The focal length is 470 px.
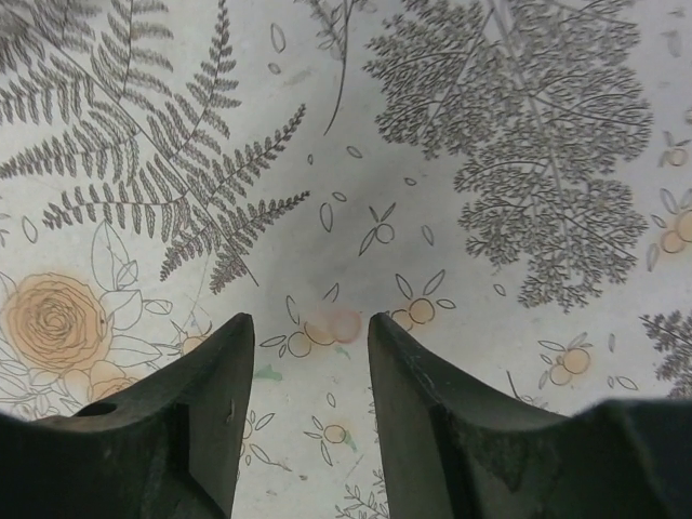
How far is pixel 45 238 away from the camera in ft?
0.520

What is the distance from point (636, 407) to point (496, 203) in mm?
135

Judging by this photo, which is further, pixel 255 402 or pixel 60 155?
pixel 255 402

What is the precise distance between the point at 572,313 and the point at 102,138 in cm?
17.6

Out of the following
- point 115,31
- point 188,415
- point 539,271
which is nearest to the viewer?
point 188,415

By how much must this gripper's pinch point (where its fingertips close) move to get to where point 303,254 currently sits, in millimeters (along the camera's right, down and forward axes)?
(-4, -22, 15)

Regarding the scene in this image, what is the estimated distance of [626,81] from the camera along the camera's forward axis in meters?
0.157

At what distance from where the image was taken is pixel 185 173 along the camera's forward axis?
156 mm

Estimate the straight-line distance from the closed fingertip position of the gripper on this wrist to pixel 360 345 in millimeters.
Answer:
31

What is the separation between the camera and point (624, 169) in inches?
6.42

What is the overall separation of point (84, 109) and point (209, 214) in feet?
0.176

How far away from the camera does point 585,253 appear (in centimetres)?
16.9

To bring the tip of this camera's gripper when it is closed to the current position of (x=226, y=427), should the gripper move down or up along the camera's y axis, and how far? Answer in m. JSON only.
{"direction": "down", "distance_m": 0.018}

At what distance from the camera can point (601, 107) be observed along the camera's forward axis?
0.520ft

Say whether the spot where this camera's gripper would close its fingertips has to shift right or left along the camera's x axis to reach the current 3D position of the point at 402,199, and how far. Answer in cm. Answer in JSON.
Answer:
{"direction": "right", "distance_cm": 3.1}

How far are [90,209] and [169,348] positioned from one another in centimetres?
5.7

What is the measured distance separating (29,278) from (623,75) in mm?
215

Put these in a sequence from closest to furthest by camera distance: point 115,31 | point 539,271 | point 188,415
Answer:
point 188,415, point 115,31, point 539,271

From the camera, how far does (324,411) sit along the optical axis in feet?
0.582

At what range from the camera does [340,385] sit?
0.575ft

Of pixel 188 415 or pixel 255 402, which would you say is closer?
pixel 188 415

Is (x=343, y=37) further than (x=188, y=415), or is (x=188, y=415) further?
(x=343, y=37)

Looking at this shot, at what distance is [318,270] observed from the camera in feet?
0.543

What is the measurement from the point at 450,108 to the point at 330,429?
124 mm

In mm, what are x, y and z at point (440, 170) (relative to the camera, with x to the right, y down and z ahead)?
(31, -30, 160)

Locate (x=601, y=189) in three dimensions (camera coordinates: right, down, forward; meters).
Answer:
(0.086, -0.024, 0.164)

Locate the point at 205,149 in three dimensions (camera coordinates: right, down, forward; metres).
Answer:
(-0.047, -0.037, 0.155)
